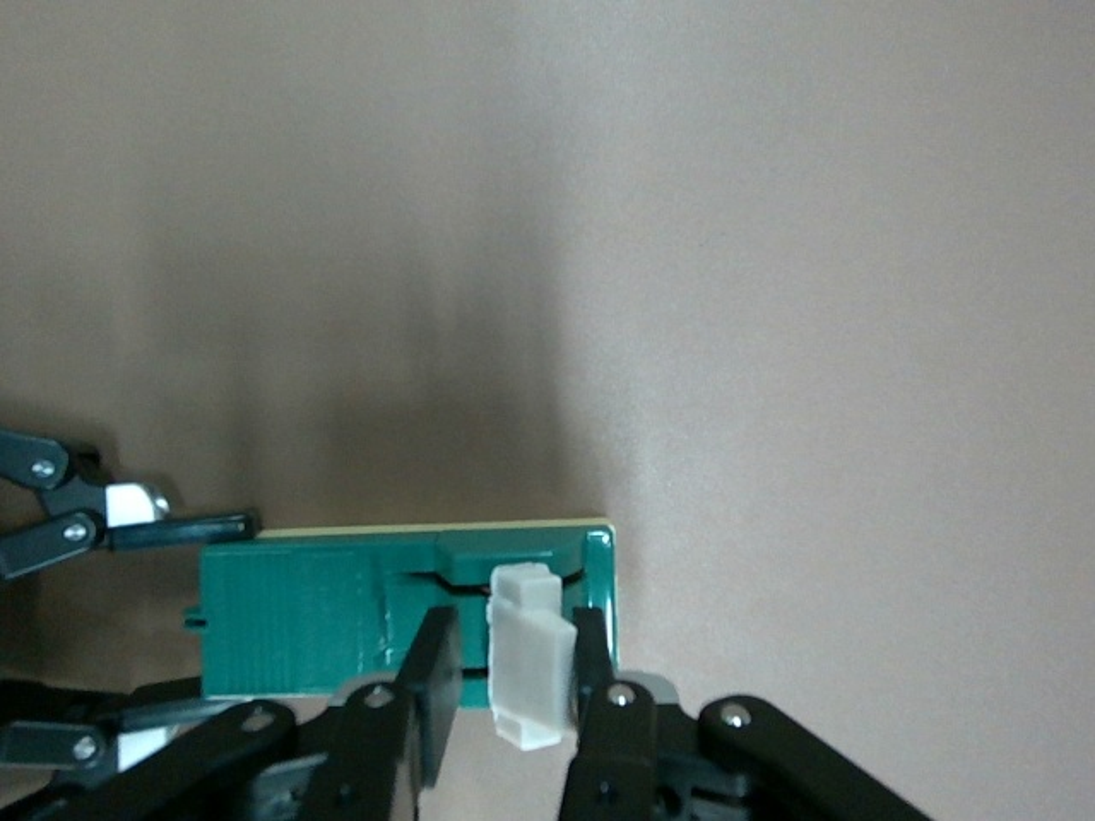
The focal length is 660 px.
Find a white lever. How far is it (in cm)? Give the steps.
Position in the image: (527, 671)
Edges: (530, 563), (534, 747)
Apparent size = √((534 - 530)² + (747 - 563)²) = 184 px
Actual size ≈ 4.0 cm
Distance from the camera = focal length × actual size / apparent size = 660 × 4.0 / 184 = 14.3 cm
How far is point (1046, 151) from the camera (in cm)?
22.6
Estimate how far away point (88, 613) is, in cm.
21.2
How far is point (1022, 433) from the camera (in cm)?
22.5
